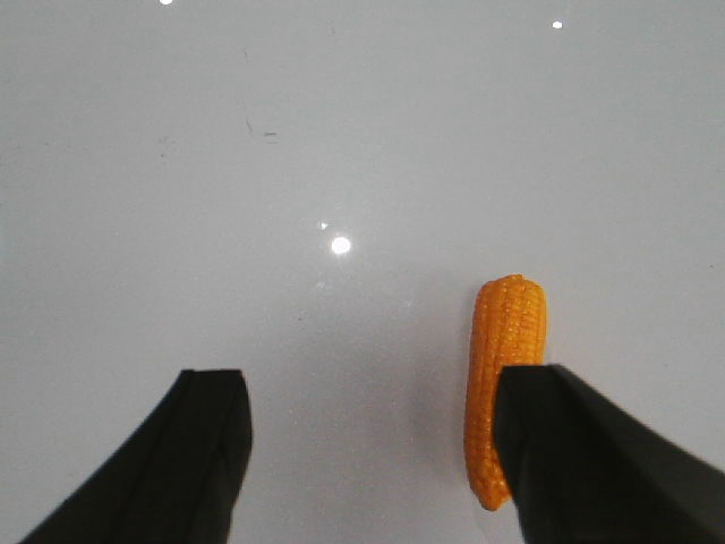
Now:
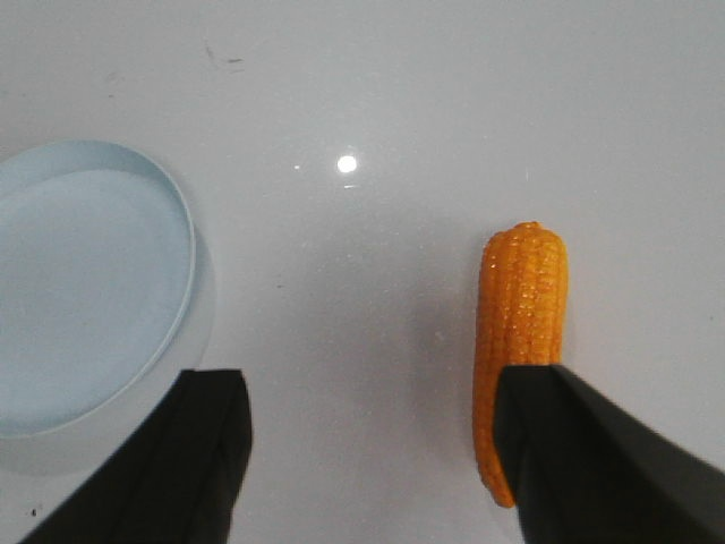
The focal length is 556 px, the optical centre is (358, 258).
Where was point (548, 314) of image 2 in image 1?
[530, 346]
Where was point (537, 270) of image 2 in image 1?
[521, 310]
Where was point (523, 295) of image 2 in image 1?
[510, 329]
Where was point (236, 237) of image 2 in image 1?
[262, 274]
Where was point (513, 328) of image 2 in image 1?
[501, 356]
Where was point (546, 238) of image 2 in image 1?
[529, 286]
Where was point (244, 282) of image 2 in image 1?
[267, 313]
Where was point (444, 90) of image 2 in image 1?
[445, 167]
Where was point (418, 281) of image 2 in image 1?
[418, 320]
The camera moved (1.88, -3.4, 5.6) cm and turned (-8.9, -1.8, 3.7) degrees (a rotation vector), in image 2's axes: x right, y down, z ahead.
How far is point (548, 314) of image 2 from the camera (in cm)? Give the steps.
In image 1: (530, 346)
Lens distortion: small
With the camera's turn undone = (530, 346) rotated by (8.9, 1.8, -3.7) degrees = (550, 248)
Parallax in y = 248 - 314 = -66 px
Pixels from centre = 248 - 258 = -10 px
Depth = (focal length * move down - pixels from centre * move ahead) / parallax = (556 * (-3.4) - (-10) * 5.6) / (-66) = (-1890.4 - (-56)) / (-66) = -1834.4 / (-66) = 27.8 cm
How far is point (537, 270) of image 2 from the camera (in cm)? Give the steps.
In image 1: (521, 310)
Lens distortion: small
With the camera's turn undone = (521, 310) rotated by (8.9, 1.8, -3.7) degrees = (540, 212)
Parallax in y = 212 - 270 = -58 px
Pixels from centre = 212 - 258 = -46 px
Depth = (focal length * move down - pixels from centre * move ahead) / parallax = (556 * (-3.4) - (-46) * 5.6) / (-58) = (-1890.4 - (-257.6)) / (-58) = -1632.8 / (-58) = 28.2 cm
